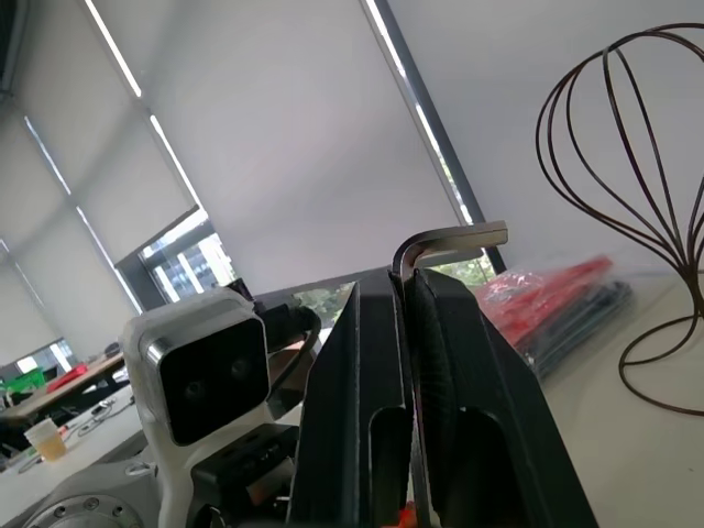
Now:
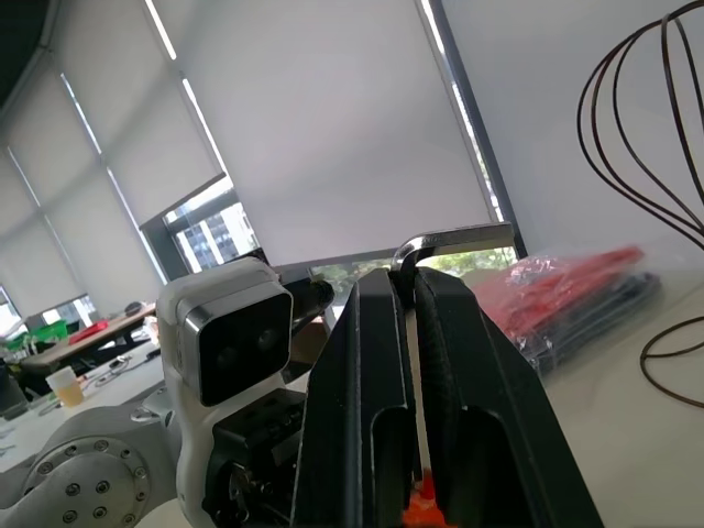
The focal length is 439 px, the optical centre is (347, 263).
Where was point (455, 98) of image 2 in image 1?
[419, 118]
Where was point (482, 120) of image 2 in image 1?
[447, 136]
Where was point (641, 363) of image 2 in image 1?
[620, 371]
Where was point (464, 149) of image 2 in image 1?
[430, 163]
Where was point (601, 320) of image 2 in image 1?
[578, 331]
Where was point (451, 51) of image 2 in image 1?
[412, 74]
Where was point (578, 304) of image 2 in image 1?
[555, 317]
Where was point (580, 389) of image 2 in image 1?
[564, 403]
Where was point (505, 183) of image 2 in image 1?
[474, 193]
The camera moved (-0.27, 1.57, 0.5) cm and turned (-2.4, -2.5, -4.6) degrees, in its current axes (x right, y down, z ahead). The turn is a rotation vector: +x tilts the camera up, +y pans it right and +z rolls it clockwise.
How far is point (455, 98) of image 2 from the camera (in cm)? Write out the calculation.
Match in image 1: (419, 118)
Lens distortion: small
With the camera's turn undone = (419, 118) rotated by (2.4, 2.5, 4.6) degrees = (452, 103)
Shift in y = 103 - 98 = 5 px, too small to triangulate
Depth: about 110.5 cm
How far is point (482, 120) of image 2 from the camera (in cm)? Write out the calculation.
Match in image 1: (447, 136)
Lens distortion: small
With the camera's turn undone = (447, 136) rotated by (2.4, 2.5, 4.6) degrees = (480, 124)
Shift in y = 124 - 120 = 4 px, too small to triangulate
Depth: about 106.5 cm
